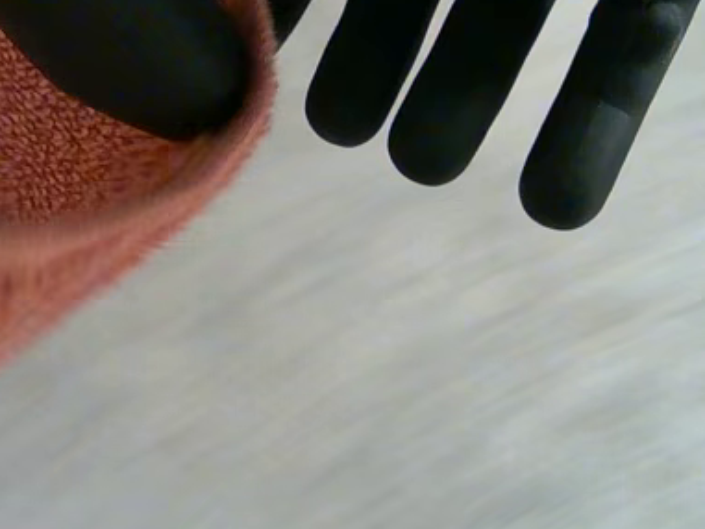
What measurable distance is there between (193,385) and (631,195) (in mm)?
371

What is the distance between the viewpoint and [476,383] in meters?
0.56

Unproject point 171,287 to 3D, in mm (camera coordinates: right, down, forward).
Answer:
(-125, 16, 506)

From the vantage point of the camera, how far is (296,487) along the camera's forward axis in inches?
20.94

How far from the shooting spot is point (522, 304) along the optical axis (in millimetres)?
568

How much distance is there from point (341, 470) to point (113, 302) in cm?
20.1

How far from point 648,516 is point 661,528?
0.01 meters

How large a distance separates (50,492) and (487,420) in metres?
0.31

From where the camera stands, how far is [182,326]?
508 millimetres

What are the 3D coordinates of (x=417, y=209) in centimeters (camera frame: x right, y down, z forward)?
(4.8, -4.1, 54.6)

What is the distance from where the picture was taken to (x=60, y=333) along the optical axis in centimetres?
48.9

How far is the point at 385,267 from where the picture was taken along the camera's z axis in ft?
1.78

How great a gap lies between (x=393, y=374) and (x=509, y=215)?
15.0cm

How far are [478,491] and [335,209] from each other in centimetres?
23.8

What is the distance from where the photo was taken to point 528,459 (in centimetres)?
57.4

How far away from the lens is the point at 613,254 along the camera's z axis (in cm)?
58.5

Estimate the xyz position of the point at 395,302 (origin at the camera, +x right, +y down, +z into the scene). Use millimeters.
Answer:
(31, 27, 544)

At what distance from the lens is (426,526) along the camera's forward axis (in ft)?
1.82
